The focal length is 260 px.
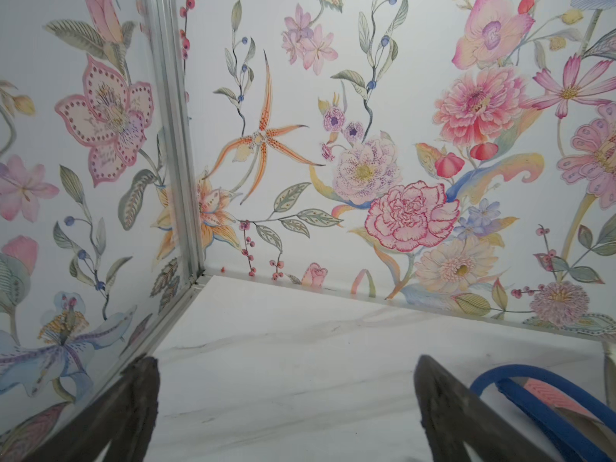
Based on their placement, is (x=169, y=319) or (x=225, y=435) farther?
(x=169, y=319)

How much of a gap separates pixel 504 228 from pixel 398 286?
7.97 inches

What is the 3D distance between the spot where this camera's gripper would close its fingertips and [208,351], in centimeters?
34.0

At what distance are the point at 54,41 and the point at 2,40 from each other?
2.01 inches

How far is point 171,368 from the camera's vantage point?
0.350 metres

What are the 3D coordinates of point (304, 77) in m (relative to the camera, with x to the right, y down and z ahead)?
(-0.007, -0.243, 0.433)

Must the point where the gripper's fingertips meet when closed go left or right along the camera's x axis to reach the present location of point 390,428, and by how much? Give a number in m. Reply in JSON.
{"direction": "right", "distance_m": 0.103}

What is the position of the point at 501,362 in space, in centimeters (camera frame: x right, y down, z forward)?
(29.0, 18.6, 42.0)

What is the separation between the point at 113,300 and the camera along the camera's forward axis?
384 millimetres

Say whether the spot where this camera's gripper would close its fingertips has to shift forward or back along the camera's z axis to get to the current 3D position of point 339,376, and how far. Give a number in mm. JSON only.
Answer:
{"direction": "forward", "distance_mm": 273}

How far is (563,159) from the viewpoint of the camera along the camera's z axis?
0.430 metres

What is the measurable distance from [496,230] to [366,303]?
256 millimetres

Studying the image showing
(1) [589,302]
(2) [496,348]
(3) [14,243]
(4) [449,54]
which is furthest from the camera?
(1) [589,302]

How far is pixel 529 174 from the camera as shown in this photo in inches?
17.50

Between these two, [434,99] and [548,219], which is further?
[548,219]

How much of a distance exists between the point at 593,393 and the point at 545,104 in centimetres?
38.5

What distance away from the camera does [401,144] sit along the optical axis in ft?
1.487

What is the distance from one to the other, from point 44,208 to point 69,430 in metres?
0.333

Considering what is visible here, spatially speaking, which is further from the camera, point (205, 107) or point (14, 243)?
point (205, 107)

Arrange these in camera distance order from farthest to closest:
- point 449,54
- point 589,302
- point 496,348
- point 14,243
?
point 589,302, point 496,348, point 449,54, point 14,243

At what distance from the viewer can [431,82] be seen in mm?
416

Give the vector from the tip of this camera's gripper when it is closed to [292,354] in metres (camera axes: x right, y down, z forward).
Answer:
(-0.017, 0.125, 0.295)

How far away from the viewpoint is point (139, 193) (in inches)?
16.16

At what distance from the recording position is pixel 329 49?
0.415m

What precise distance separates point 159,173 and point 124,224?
0.110m

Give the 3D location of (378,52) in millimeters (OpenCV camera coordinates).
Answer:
(109, -262, 409)

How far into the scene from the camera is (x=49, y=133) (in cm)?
27.0
